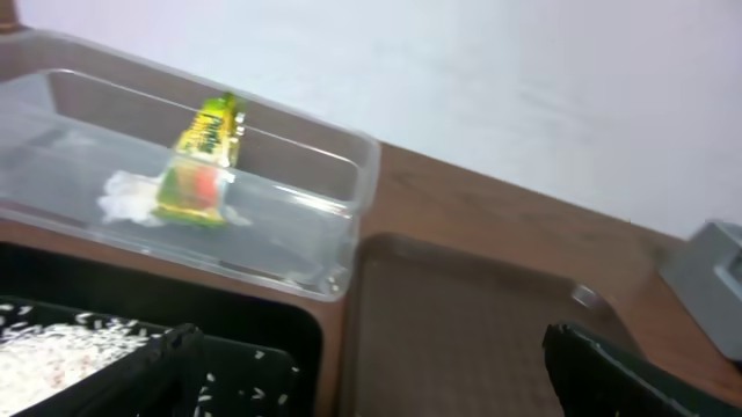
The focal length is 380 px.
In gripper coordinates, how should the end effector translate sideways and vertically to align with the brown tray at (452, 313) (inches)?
right 2.9 / down 6.7
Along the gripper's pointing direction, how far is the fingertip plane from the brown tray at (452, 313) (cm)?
20.2
